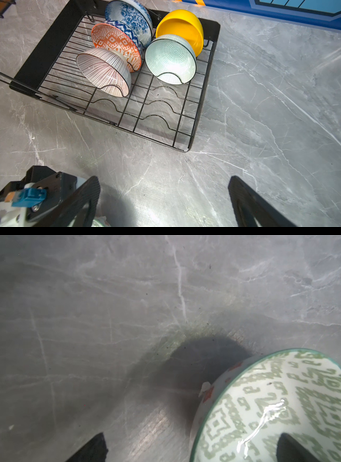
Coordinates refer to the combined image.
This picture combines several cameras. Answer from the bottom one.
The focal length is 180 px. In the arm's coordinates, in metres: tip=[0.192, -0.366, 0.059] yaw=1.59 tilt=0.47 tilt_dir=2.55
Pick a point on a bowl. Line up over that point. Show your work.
Bowl: at (274, 407)
Going straight down, the gripper lands at: (191, 445)
Gap right in the picture: about 0.083 m
Gap up in the picture: about -0.005 m (as if seen from straight overhead; perspective puts the point's pixel above the landing spot)
Picture right, in the arm's axes = (cos(yaw), sin(yaw)) = (cos(1.59), sin(1.59)) = (-0.019, 1.000)
Picture up, in the arm's axes = (-sin(yaw), cos(yaw)) = (-1.000, -0.019)
Move = gap right * picture right + gap up * picture up = 0.083 * (-0.019, 1.000) + (-0.005) * (-1.000, -0.019) = (0.003, 0.083) m
Target = tip + move = (0.192, -0.366) + (0.003, 0.083) = (0.195, -0.283) m
Distance to move = sqrt(0.003^2 + 0.083^2) = 0.083 m
Lined up before the move (within 0.02 m)? 0.083 >= 0.02, so no
